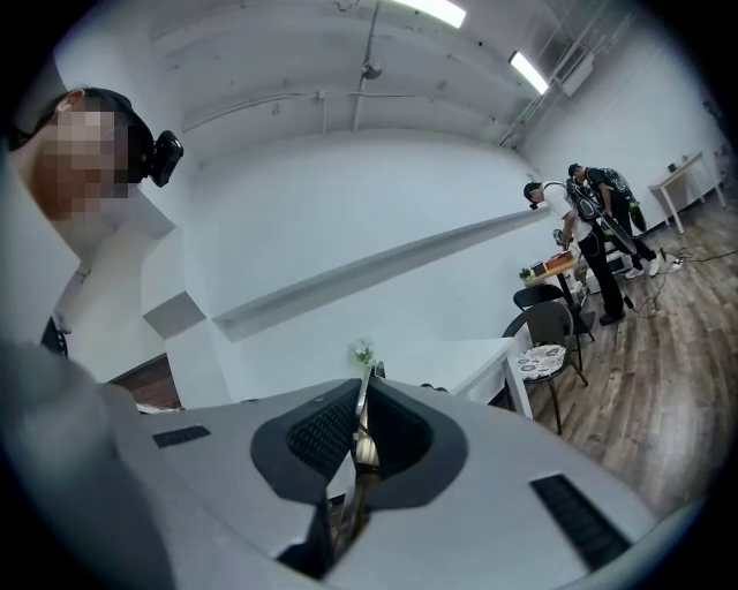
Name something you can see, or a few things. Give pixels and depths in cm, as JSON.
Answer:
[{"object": "table", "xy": [491, 355], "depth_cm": 59.8}]

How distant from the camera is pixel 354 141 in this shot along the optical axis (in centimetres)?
154.0

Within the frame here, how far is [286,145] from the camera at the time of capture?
4.506 feet

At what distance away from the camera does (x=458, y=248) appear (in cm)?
151.1

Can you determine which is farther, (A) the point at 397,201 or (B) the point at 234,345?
(A) the point at 397,201

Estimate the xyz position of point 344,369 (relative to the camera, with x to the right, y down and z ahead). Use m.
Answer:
(-0.159, 0.496, 1.052)

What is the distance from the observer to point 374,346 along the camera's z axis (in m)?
1.12

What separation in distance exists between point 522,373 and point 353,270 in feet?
4.35

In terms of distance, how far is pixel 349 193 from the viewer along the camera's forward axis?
50.23 inches

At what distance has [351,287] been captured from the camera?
4.020ft

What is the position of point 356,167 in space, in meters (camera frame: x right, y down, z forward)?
(-0.111, -1.140, 1.393)

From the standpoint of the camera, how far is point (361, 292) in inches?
48.26

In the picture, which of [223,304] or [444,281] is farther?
[444,281]

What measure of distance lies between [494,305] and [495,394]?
2.580 ft

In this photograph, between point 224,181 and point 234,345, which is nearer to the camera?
point 234,345

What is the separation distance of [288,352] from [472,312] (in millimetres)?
1424

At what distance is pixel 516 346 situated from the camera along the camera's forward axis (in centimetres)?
126.4

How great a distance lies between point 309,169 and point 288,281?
1056 mm
